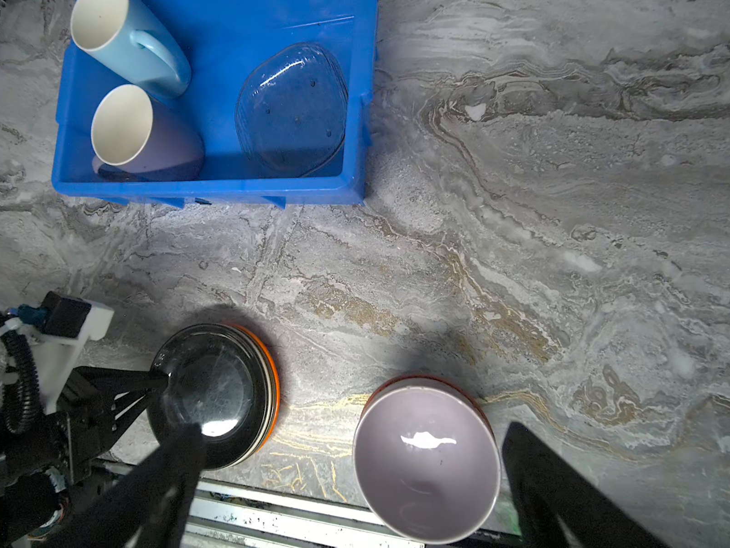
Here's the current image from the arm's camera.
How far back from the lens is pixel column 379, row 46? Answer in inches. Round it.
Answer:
~14 inches.
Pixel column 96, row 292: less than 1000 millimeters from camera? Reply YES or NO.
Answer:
YES.
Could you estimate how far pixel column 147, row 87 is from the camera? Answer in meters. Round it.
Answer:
~0.38 meters.
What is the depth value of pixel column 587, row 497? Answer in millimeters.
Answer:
~67 millimeters.
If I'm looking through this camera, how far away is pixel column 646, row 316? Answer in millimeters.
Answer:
~289 millimeters.
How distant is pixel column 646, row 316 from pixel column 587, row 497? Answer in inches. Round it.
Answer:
~12 inches.
